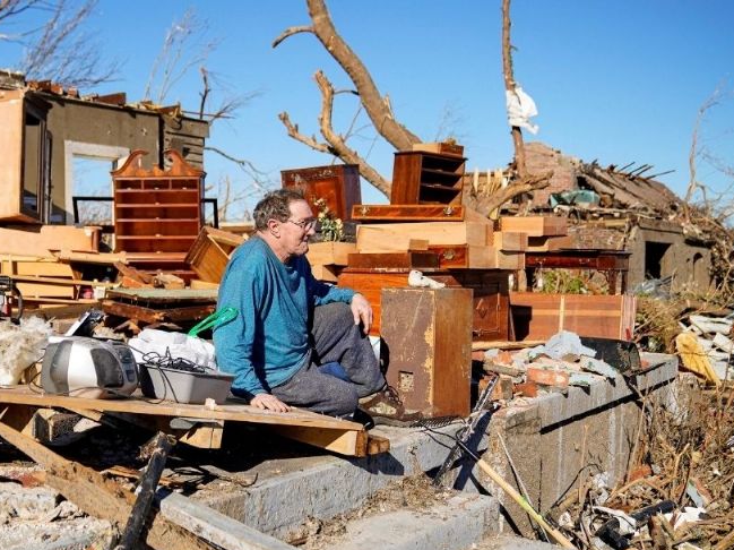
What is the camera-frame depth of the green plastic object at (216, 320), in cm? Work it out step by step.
Edge pixels: (187, 333), (238, 309)
Actual size across the line of sight ~ 29.6 cm
Size in pixels = sqrt((238 - 187)**2 + (333 - 309)**2) = 56 px
Focal length ~ 830 px
Depth = focal length * actual size / size in pixels = 830 * 29.6 / 56 = 438.7 cm
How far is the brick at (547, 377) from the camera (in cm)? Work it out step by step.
Edge pixels: (525, 374), (568, 380)
Actual size across the line of sight ~ 36.1 cm
Size in pixels = sqrt((568 - 525)**2 + (380 - 374)**2) = 43 px
Depth = focal length * actual size / size in pixels = 830 * 36.1 / 43 = 696.8 cm
